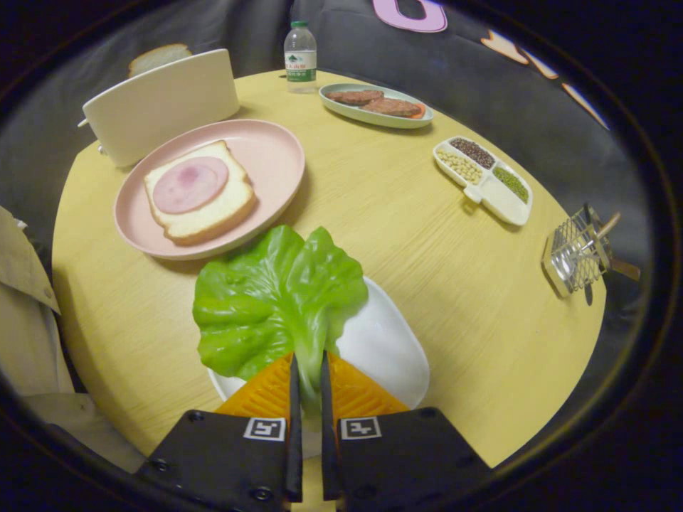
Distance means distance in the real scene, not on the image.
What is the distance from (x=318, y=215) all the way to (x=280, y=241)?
0.063 meters

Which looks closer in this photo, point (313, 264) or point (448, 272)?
point (313, 264)

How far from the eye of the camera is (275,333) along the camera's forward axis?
13.5 cm

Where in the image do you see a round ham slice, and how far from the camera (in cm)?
(191, 185), 17.7 cm

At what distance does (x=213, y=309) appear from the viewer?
5.12 inches

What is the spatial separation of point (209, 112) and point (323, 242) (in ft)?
0.972

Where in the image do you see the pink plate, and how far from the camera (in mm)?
[272, 160], 223 mm

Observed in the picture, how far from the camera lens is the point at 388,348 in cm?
14.2

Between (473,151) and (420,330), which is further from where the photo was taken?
(473,151)

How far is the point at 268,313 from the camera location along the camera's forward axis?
13.9cm

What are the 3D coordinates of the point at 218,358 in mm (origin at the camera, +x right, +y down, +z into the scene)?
(-74, 73, 117)

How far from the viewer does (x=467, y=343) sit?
0.568 feet

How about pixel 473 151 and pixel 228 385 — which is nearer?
pixel 228 385

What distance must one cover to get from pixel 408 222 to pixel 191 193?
211mm

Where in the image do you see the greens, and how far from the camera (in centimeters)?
(276, 298), 14.5 centimeters

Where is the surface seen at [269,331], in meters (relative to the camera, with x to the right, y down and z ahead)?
(-0.044, 0.054, 0.134)

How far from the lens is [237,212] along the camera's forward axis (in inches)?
6.90

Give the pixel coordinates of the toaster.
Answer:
(162, 102)

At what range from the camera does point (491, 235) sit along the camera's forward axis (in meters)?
0.233

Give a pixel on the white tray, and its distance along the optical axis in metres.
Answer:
(390,349), 0.142 metres

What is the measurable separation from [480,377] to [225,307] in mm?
226

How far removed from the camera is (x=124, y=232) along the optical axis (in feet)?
0.455
